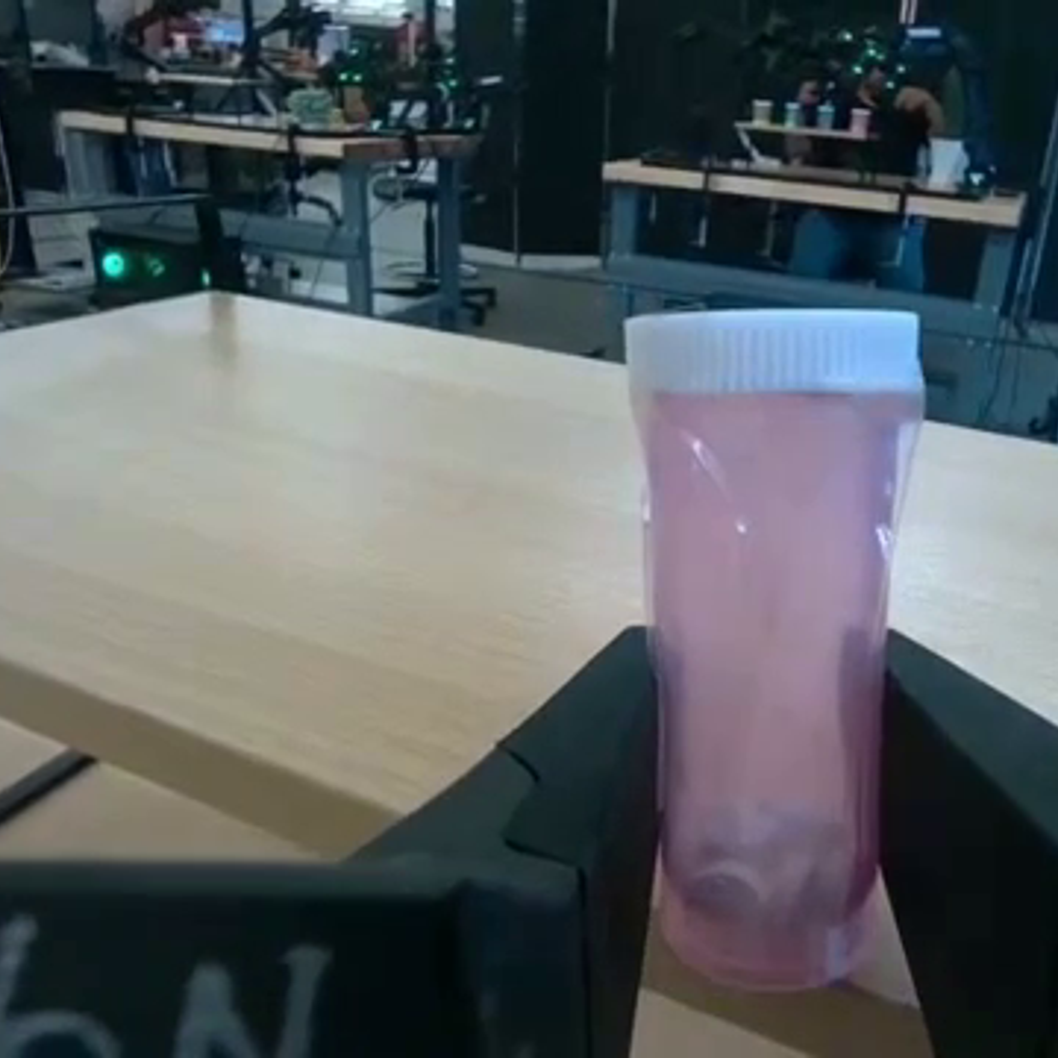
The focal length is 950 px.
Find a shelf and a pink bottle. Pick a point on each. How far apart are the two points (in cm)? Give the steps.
Shelf: at (254, 504), depth ~ 18.4 cm
Pink bottle: at (771, 636), depth ~ 8.2 cm
Offset across the image ~ 9.0 cm
Depth offset = 18.4 - 8.2 = 10.2 cm
Total distance = sqrt(offset across the image**2 + depth offset**2) = sqrt(9.0**2 + 10.2**2) = 13.6 cm
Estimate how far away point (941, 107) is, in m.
3.00
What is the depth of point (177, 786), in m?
0.12
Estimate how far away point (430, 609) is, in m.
0.15
